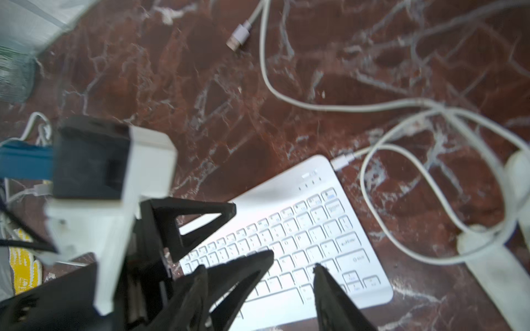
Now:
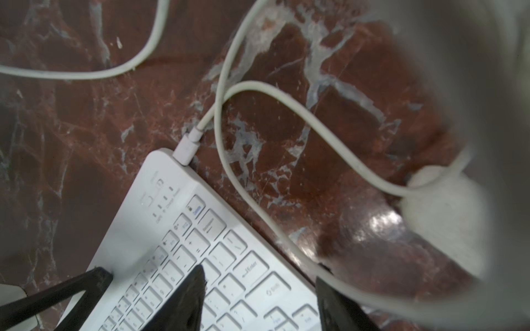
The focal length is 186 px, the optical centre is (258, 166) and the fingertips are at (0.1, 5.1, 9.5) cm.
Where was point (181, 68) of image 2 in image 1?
[355, 122]
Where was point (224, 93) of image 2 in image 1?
[380, 145]
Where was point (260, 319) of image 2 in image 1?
[340, 274]
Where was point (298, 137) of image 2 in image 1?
[409, 182]
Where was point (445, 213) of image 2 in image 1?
[481, 249]
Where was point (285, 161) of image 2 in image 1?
[395, 191]
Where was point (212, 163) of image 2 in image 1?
[349, 175]
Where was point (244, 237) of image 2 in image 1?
[353, 223]
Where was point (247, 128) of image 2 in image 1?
[381, 166]
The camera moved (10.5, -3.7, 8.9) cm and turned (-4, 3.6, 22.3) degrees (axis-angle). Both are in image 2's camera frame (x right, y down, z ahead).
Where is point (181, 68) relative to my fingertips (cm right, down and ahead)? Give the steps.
Match in image 1: (355, 122)
Lens distortion: small
With the camera's turn undone = (355, 122) rotated by (4, -3.6, -22.3) degrees = (317, 78)
Disparity in x = 317 - 181 = 136 px
Pixels from centre = 317 - 258 = 59 px
Depth = (focal length * move right - pixels from centre * move ahead) / disparity = (186 * 10.5 - 59 * 8.9) / 136 = (1953 - 525.1) / 136 = 1427.9 / 136 = 10.5 cm
Right of the camera: about -4.3 cm
Down from the camera: about -5.1 cm
From the fingertips = (right, down, depth) - fingertips = (-4.3, -5.1, 10.5) - (0.1, 5.1, 9.5) = (-4.4, -10.2, 1.0) cm
Between the fingers? no
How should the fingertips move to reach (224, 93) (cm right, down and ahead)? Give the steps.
Match in image 1: (380, 145)
Lens distortion: small
With the camera's turn undone = (380, 145) rotated by (4, -3.6, -22.3) degrees = (347, 91)
Disparity in x = 347 - 224 = 123 px
Pixels from centre = 347 - 258 = 89 px
Depth = (focal length * move right - pixels from centre * move ahead) / disparity = (186 * 10.5 - 89 * 8.9) / 123 = (1953 - 792.1) / 123 = 1160.9 / 123 = 9.4 cm
Right of the camera: about -1.7 cm
Down from the camera: about -3.5 cm
From the fingertips = (right, down, depth) - fingertips = (-1.7, -3.5, 9.4) - (0.1, 5.1, 9.5) = (-1.8, -8.6, -0.1) cm
Between the fingers? no
